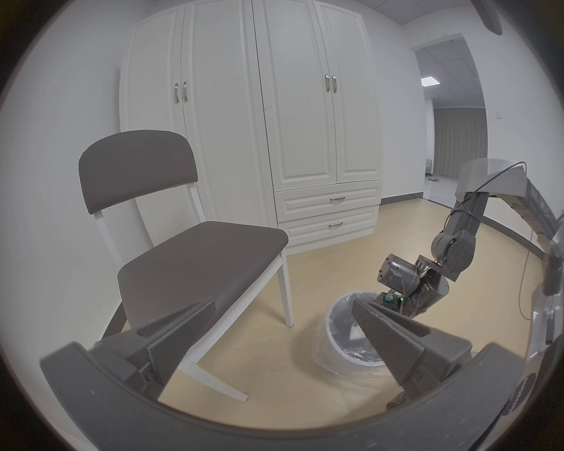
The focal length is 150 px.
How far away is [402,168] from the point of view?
1601mm

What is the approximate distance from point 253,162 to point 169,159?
0.420m

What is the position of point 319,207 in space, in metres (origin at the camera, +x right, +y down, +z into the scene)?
(0.236, -0.117, 0.924)

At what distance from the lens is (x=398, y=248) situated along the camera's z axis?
3.020 feet

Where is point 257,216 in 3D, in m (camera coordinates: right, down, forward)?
(-0.136, -0.059, 0.865)

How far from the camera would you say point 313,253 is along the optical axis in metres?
1.029

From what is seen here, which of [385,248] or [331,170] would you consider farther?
[385,248]

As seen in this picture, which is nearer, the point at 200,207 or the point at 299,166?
the point at 200,207

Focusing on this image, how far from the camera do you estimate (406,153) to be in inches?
60.20

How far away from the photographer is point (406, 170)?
1632mm

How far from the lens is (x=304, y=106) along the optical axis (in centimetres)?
67.5

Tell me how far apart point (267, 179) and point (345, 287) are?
701 millimetres

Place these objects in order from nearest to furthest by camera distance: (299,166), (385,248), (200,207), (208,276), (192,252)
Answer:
1. (208,276)
2. (192,252)
3. (200,207)
4. (299,166)
5. (385,248)

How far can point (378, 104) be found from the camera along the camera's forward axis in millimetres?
730

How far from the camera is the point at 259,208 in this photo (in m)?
0.849

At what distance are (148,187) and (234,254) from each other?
0.354 m

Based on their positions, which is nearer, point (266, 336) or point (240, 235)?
point (240, 235)

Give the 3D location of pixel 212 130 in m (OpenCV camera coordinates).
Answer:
(-0.338, -0.473, 0.632)

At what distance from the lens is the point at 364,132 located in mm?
796

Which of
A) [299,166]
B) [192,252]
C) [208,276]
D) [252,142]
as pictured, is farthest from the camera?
[299,166]

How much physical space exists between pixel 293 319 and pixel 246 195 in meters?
0.643

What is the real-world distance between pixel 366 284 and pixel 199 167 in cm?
105.8

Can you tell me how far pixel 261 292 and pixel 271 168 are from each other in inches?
25.91
